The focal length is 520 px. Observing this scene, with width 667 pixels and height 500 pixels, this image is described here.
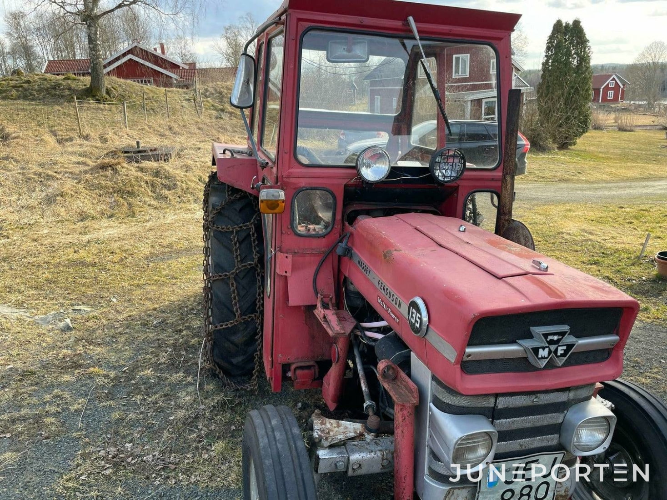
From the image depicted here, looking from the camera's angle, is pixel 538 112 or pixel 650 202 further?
pixel 538 112

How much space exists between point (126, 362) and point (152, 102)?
17.4 meters

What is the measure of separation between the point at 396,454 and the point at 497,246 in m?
0.94

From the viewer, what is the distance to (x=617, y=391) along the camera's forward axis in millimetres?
2521

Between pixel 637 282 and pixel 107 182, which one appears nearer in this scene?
pixel 637 282

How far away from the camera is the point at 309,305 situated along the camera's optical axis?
282 centimetres

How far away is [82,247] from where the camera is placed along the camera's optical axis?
22.2 feet

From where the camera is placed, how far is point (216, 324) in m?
3.26

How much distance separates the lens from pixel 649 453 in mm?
2348

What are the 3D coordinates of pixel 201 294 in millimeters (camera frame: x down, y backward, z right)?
(452, -5211, -1332)

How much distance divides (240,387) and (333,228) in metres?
1.33

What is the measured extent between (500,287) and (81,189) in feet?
29.2

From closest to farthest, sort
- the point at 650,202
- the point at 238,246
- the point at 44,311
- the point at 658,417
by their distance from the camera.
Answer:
the point at 658,417 < the point at 238,246 < the point at 44,311 < the point at 650,202

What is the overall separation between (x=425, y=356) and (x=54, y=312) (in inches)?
164

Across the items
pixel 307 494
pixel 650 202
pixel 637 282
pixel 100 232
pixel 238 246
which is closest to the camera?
pixel 307 494

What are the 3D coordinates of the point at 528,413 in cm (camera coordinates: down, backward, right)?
(57, -179, 68)

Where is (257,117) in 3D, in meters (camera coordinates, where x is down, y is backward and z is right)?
(-0.90, -3.53, -0.52)

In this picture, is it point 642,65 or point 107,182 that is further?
point 642,65

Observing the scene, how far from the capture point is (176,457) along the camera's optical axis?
9.68 feet

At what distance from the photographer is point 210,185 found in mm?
3812

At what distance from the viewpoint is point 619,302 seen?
175 cm

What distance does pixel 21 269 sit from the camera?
19.5 feet

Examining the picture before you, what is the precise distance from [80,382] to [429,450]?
2862 millimetres
